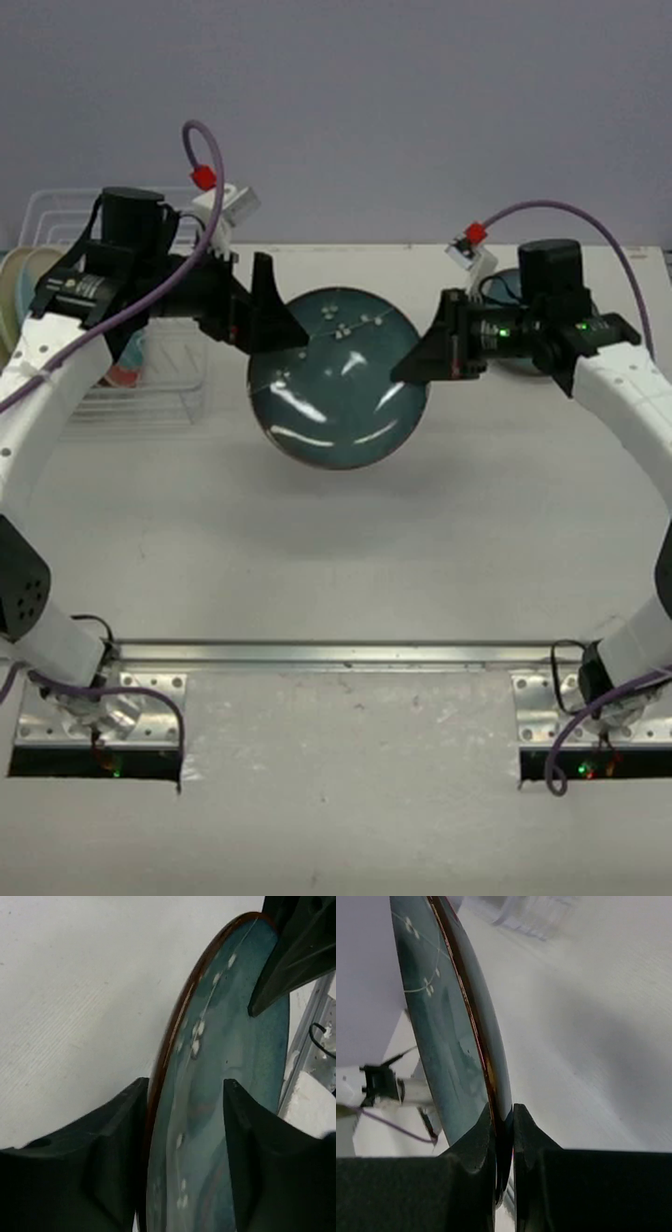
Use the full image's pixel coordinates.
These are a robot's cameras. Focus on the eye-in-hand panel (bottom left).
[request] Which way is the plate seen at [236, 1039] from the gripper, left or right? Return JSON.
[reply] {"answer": "right"}
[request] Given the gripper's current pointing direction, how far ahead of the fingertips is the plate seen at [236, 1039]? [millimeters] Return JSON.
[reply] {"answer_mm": 55}
